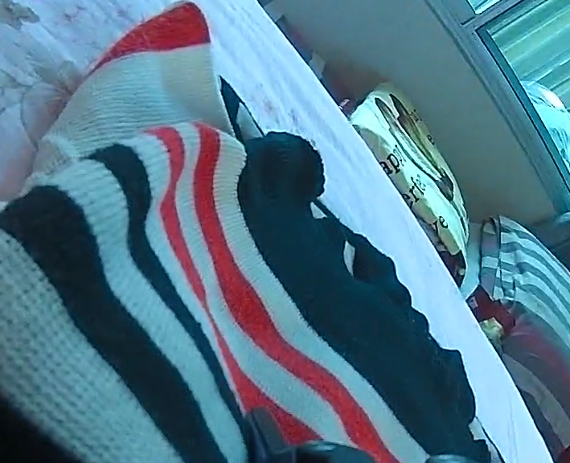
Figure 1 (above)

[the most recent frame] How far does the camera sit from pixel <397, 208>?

Approx. 20.0 in.

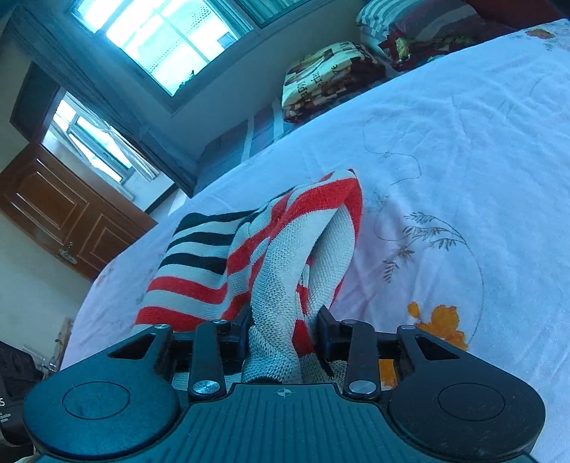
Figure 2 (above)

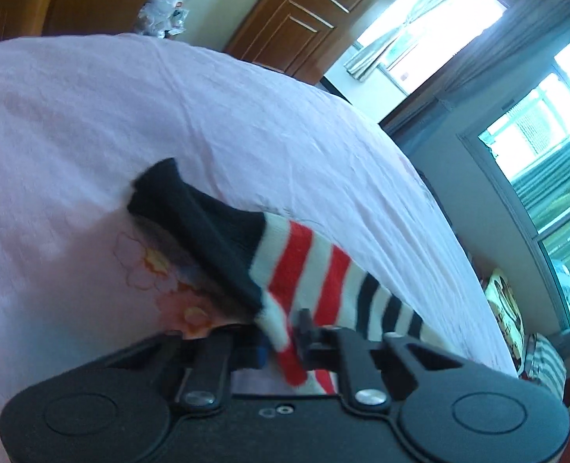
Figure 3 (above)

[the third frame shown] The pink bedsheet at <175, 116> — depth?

Approx. 6.9 in.

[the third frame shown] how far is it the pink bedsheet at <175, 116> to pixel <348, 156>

Approx. 8.5 in.

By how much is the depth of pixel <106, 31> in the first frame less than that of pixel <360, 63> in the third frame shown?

110.0 in.

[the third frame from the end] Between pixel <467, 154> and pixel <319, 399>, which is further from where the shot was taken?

Pixel <467, 154>.

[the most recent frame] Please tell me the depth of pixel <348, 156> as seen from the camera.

Approx. 13.1 in.

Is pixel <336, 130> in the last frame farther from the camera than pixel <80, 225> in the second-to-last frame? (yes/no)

No.

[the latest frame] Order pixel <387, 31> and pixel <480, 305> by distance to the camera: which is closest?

Pixel <480, 305>.

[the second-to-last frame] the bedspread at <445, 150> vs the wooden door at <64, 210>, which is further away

The wooden door.

